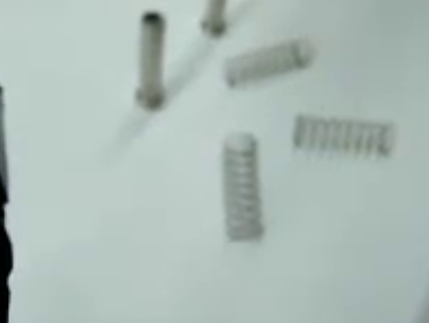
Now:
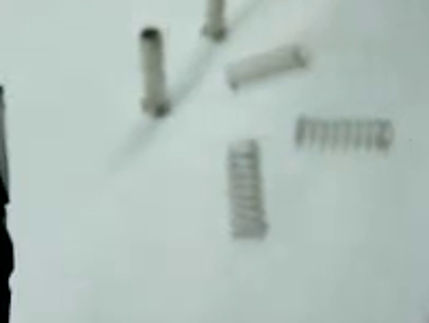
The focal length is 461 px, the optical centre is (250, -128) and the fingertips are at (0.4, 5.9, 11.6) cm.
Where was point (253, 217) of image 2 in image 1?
[249, 218]
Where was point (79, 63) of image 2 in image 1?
[73, 50]
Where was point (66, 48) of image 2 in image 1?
[61, 34]
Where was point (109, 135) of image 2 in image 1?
[105, 125]
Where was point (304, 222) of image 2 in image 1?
[300, 223]
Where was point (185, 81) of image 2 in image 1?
[181, 74]
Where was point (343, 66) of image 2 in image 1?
[341, 68]
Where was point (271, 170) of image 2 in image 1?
[268, 169]
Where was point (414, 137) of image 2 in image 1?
[413, 143]
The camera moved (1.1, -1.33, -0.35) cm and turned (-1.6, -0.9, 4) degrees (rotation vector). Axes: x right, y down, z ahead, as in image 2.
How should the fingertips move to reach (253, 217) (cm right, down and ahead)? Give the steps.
Same point in image 1: (249, 218)
Lens distortion: too large to triangulate
Depth ≈ 17.0 cm
Right of the camera ≈ 0.1 cm
Down from the camera ≈ 16.0 cm
From the fingertips = (right, down, depth) − fingertips = (0.1, 16.0, 17.0) − (0.4, 5.9, 11.6) = (-0.3, 10.1, 5.4) cm
If I closed now, would that point be between the fingertips? no
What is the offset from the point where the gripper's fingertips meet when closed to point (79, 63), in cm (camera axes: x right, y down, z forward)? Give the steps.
Same point in image 1: (73, 50)
Lens distortion: too large to triangulate
Depth ≈ 24.9 cm
Right of the camera ≈ -10.4 cm
Down from the camera ≈ 11.6 cm
From the fingertips = (right, down, depth) − fingertips = (-10.4, 11.6, 24.9) − (0.4, 5.9, 11.6) = (-10.8, 5.7, 13.3) cm
If I closed now, would that point be between the fingertips? no
